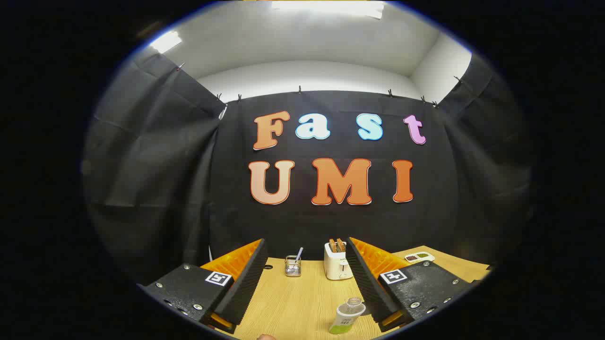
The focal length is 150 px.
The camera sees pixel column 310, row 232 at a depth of eight hundred fifteen millimetres.
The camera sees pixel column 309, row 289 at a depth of four hundred forty millimetres.
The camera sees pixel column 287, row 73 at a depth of one thousand two hundred thirty-nine millimetres.
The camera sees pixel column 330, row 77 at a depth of one thousand two hundred seven millimetres.
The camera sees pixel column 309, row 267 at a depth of six hundred fifty-two millimetres.
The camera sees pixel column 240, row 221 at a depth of eight hundred fifty millimetres.
